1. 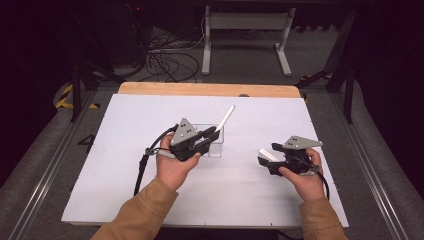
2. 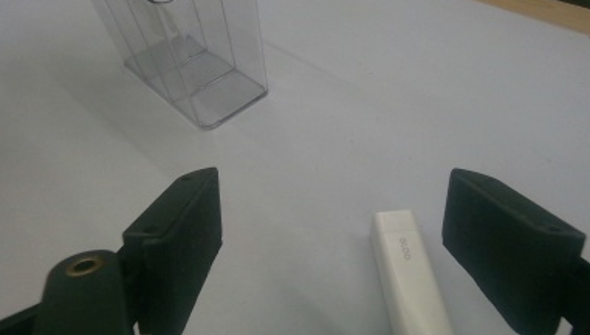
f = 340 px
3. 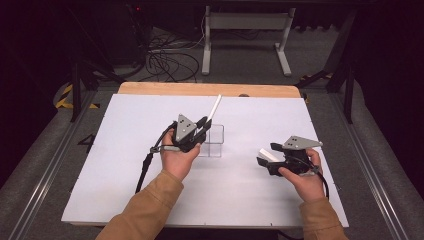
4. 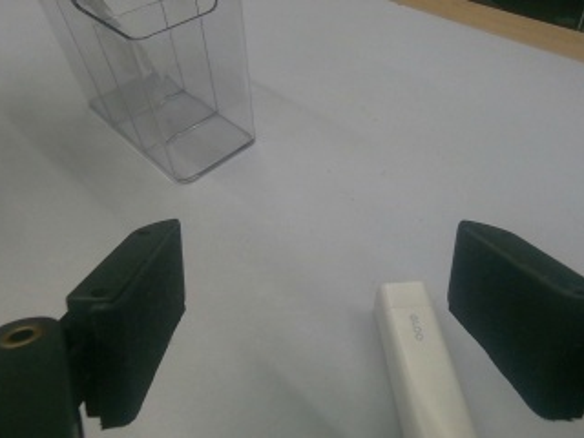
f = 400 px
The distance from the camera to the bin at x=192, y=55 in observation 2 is 18.9cm.
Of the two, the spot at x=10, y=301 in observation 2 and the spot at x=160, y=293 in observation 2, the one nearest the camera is the spot at x=160, y=293 in observation 2.
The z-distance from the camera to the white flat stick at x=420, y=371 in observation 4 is 13.9cm.
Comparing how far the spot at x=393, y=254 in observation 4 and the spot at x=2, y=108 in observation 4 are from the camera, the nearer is the spot at x=393, y=254 in observation 4.
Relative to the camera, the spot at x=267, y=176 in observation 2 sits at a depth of 20.2cm.
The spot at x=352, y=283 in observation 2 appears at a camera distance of 15.9cm.
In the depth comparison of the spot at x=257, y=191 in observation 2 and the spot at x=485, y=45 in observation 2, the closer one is the spot at x=257, y=191 in observation 2.
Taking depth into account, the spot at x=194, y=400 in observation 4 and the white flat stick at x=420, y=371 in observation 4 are 8.5cm apart.
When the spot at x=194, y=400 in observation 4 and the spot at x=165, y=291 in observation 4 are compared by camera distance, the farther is the spot at x=194, y=400 in observation 4.
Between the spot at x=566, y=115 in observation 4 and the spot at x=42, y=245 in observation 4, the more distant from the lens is the spot at x=566, y=115 in observation 4.
